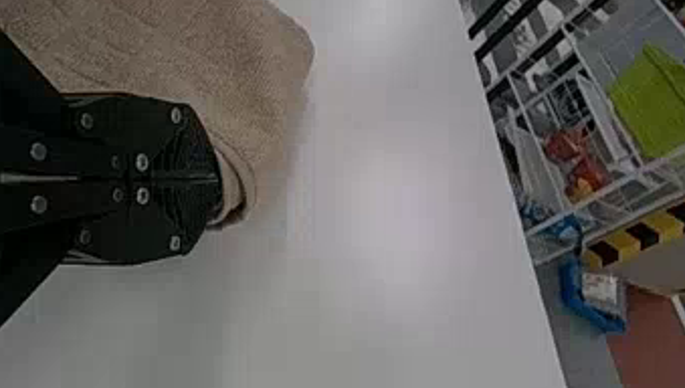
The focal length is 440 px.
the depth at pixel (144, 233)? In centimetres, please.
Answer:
~16.1 centimetres
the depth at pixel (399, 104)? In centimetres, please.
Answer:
~40.8 centimetres
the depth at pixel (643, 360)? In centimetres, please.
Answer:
~203.4 centimetres
